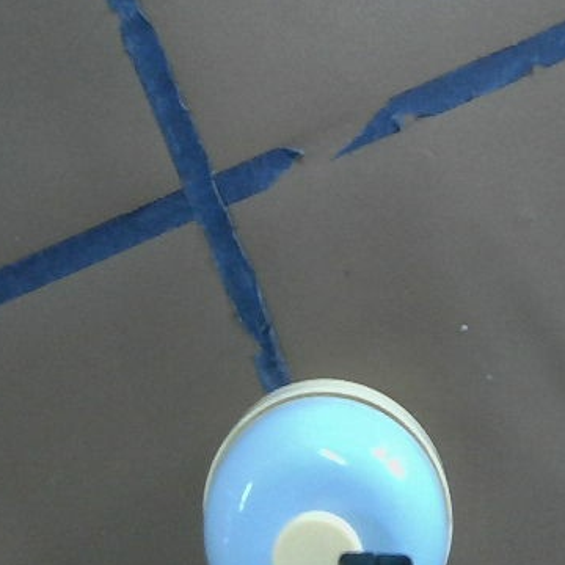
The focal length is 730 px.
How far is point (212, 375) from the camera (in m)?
0.206
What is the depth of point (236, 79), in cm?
21.3
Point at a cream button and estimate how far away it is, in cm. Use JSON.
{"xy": [308, 551], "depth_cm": 15.6}
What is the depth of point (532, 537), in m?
0.194
